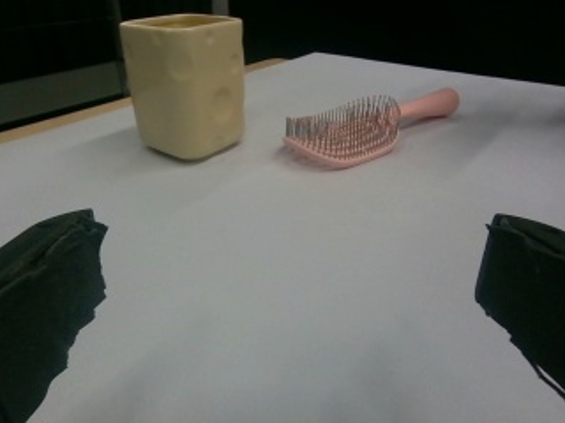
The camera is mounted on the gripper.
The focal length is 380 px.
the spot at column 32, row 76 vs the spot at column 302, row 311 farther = spot at column 32, row 76
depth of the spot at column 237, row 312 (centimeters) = 19.8
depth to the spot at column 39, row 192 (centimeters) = 29.6
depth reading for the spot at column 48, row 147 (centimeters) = 37.0
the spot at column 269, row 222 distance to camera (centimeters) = 26.7
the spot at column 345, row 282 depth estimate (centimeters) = 22.0
